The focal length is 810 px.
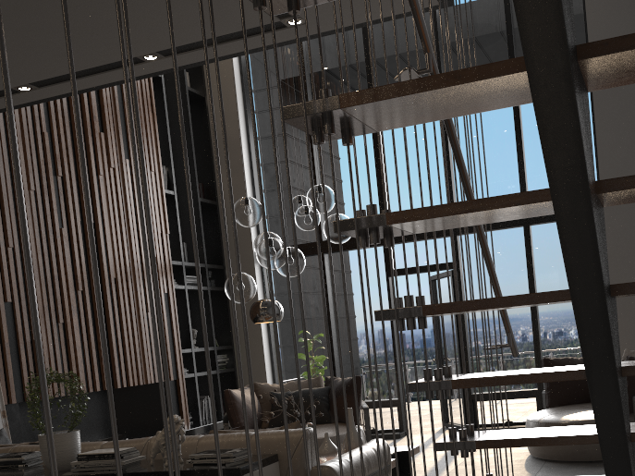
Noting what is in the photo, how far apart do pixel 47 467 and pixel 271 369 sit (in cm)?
613

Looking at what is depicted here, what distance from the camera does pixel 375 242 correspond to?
203 cm

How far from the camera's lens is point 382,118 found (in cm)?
189

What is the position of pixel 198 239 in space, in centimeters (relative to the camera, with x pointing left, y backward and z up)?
(146, -1025, -4)

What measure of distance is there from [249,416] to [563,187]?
6731 mm

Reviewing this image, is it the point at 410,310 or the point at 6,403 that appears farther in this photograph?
the point at 6,403

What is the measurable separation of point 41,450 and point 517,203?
341 cm

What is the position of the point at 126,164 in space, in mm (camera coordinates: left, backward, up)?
(1959, -8778, 719)

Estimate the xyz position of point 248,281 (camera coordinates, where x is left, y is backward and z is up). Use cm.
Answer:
(51, -610, -33)

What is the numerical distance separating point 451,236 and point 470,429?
0.67 m

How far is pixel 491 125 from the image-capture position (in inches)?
381

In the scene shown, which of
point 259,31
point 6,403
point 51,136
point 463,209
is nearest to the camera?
point 463,209

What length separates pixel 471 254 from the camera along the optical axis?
963 cm

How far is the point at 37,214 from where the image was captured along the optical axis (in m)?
7.45

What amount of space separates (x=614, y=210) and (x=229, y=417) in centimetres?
467

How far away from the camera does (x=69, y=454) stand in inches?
172

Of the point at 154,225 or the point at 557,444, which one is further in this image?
the point at 154,225

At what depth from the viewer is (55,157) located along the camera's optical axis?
25.6 feet

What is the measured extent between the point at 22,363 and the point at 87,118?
2.58m

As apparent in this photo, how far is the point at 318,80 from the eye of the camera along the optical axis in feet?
34.8

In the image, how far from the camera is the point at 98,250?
8.12m

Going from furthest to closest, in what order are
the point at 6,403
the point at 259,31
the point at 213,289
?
the point at 213,289
the point at 6,403
the point at 259,31
